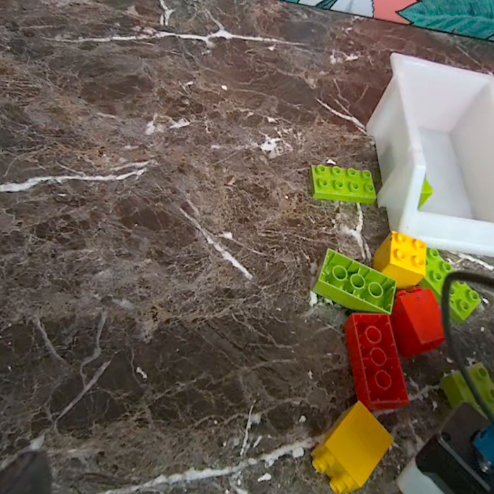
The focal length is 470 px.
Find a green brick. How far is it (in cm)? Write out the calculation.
Position in the image: (350, 281)
Opposite edges: (320, 270), (393, 303)
Size in pixels = √((393 − 320)² + (303 − 270)²) = 80 px
True size ≈ 6.5 cm
Depth = focal length × true size / size in pixels = 470 × 6.5 / 80 = 38.2 cm
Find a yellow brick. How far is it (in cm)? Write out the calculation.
Position in the image: (401, 255)
Opposite edges: (382, 244), (424, 274)
Size in pixels = √((424 − 382)² + (274 − 244)²) = 52 px
True size ≈ 4.1 cm
Depth = focal length × true size / size in pixels = 470 × 4.1 / 52 = 37.1 cm
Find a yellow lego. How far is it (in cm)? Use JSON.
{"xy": [355, 445], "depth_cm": 30.8}
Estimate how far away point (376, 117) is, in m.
0.51
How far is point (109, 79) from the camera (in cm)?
46.9
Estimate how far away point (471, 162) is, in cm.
50.5
